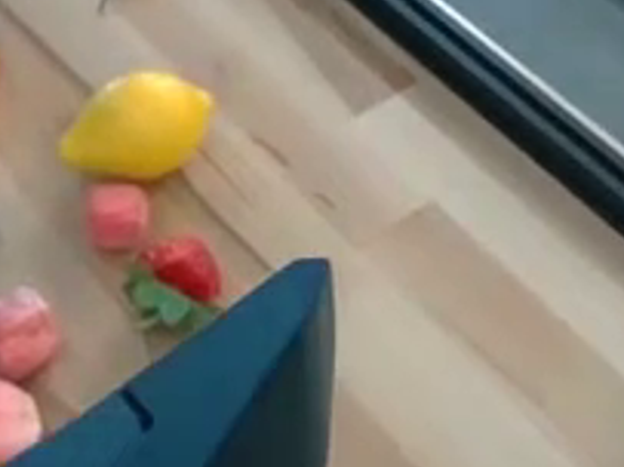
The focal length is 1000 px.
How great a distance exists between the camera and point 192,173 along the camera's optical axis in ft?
1.423

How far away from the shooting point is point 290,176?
17.20 inches

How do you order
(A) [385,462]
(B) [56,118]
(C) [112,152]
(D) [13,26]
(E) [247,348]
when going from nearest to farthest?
1. (E) [247,348]
2. (A) [385,462]
3. (C) [112,152]
4. (B) [56,118]
5. (D) [13,26]

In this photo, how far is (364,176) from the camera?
44.0 cm

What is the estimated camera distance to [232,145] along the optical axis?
0.444 meters

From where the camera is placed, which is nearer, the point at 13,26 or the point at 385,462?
the point at 385,462

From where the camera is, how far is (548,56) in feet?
5.688

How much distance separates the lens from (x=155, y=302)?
368 millimetres

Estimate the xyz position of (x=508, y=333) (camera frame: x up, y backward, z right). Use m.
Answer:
(-0.039, -0.399, 0.079)

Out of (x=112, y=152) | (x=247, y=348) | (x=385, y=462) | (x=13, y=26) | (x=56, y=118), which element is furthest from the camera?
(x=13, y=26)

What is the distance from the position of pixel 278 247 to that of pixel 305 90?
8.8cm

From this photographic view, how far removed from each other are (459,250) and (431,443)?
0.086m

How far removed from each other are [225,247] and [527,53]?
1.422 meters

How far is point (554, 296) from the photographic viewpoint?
40.9 centimetres

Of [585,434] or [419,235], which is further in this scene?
[419,235]

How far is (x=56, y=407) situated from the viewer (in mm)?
372

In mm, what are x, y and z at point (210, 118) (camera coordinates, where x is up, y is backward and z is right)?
(52, -452, -44)

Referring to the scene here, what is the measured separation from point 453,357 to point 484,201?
3.11 inches

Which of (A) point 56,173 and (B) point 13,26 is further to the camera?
(B) point 13,26

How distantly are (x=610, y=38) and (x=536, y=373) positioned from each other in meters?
1.516

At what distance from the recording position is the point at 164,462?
0.219ft

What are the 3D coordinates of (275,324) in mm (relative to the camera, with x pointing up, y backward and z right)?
(-8, -89, -3)

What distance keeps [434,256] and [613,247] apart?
0.261 feet
